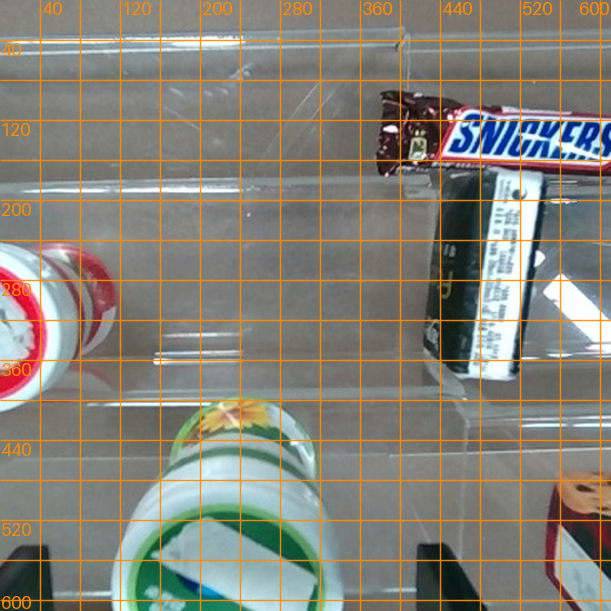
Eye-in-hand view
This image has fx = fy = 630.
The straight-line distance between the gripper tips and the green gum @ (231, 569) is 1.4 cm.
